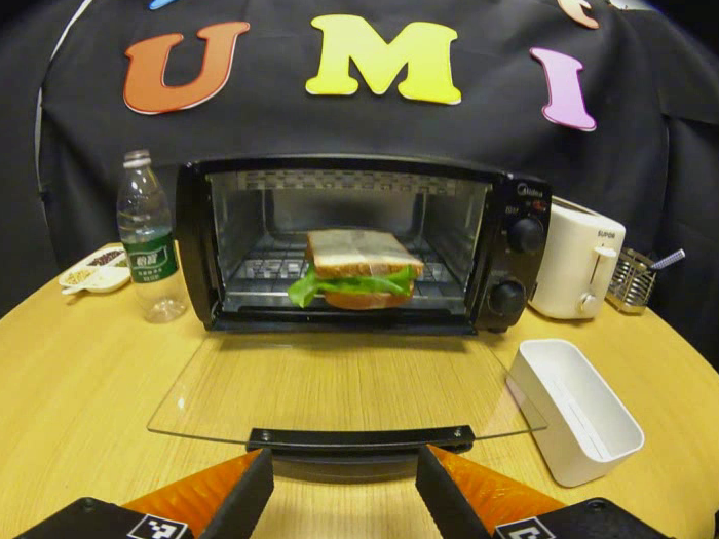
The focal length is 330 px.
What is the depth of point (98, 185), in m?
0.531
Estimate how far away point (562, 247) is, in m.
0.307
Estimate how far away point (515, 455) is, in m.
0.196
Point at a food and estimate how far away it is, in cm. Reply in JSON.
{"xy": [363, 271], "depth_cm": 26.2}
